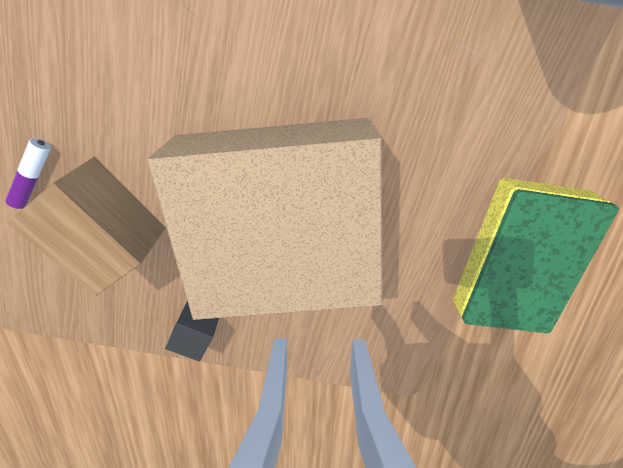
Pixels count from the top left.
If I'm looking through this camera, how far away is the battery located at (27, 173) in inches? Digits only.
8.9
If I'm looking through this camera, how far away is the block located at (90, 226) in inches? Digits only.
8.0
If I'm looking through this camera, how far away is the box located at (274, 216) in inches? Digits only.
7.9
